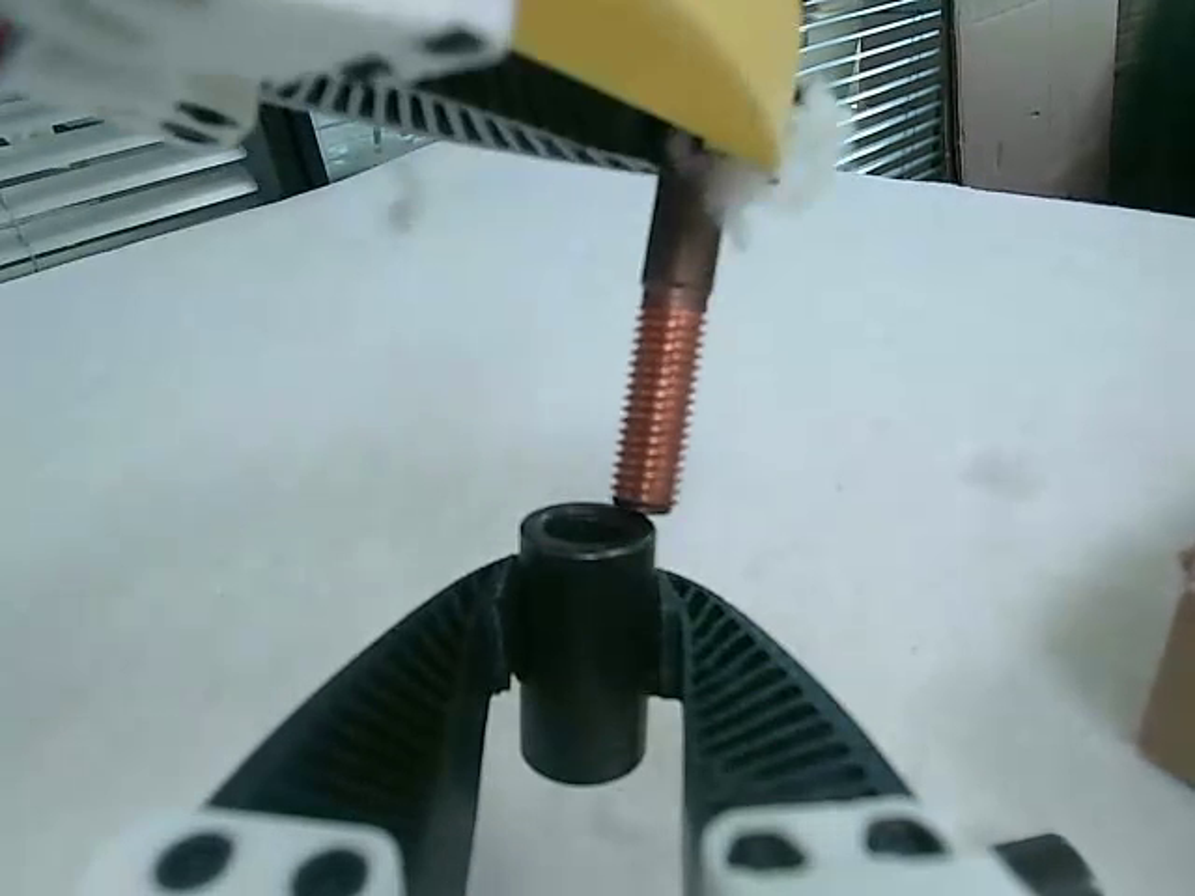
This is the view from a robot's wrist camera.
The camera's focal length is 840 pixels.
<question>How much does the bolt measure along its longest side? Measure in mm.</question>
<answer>45</answer>
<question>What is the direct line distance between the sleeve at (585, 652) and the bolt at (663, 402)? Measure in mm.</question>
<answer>36</answer>
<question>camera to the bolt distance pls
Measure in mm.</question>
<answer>117</answer>
